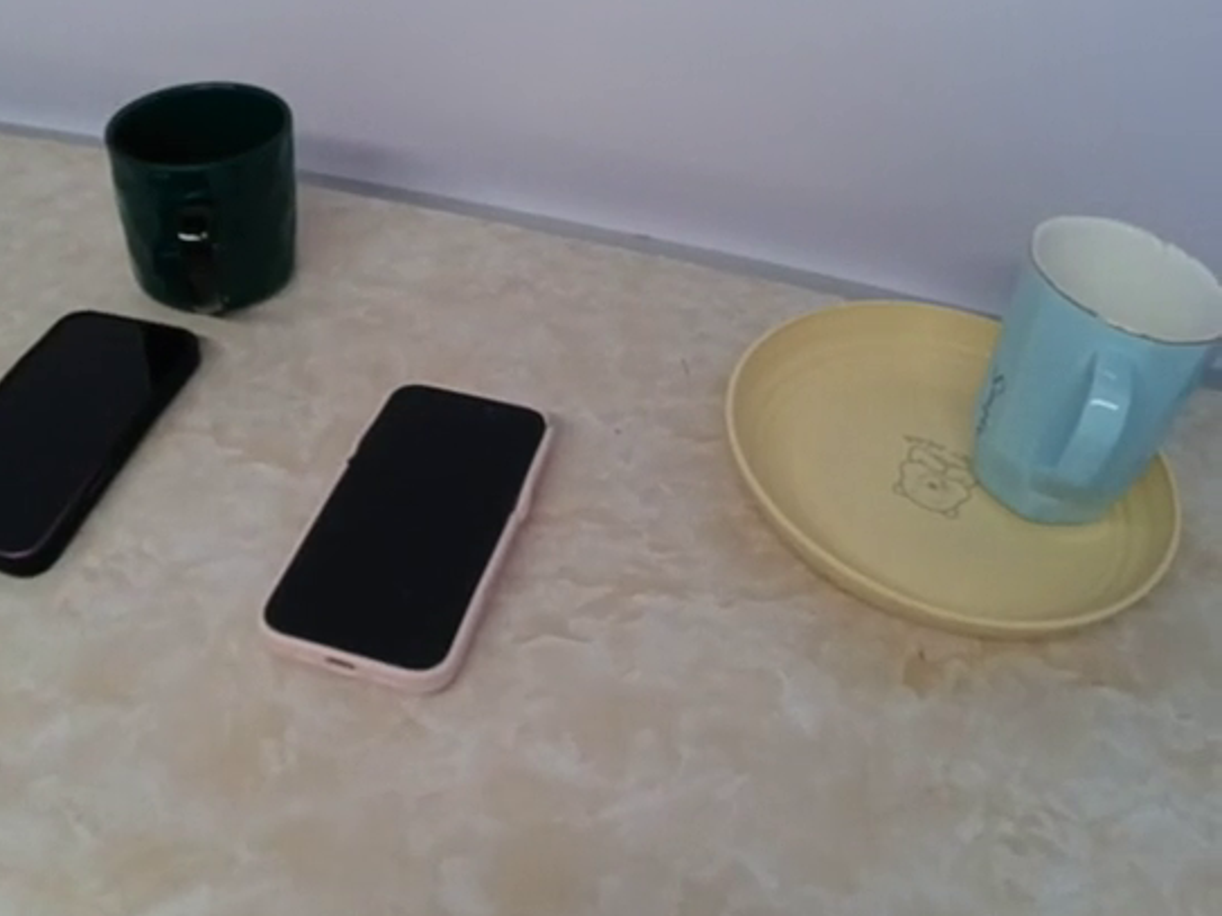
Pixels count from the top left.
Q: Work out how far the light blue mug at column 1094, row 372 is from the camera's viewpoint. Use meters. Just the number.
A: 0.376
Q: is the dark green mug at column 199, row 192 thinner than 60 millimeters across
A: no
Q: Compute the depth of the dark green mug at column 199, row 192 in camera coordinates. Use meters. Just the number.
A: 0.494
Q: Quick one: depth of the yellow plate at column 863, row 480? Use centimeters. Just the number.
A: 47.6
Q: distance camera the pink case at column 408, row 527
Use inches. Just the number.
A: 17.3
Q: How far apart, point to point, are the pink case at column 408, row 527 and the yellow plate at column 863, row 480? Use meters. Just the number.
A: 0.194
